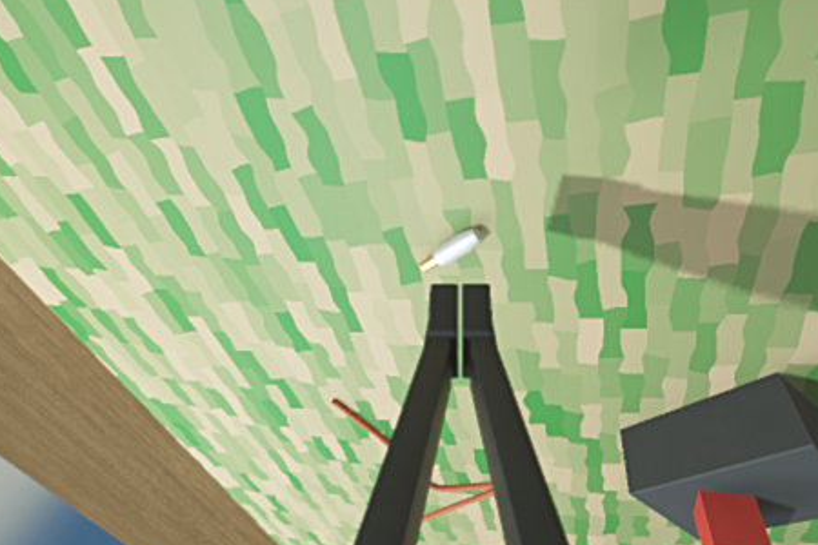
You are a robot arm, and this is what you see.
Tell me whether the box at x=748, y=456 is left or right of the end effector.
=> right
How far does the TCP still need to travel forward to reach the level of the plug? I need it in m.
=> 0.049
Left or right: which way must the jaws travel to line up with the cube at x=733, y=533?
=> right
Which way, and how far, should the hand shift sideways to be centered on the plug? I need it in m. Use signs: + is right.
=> -0.003
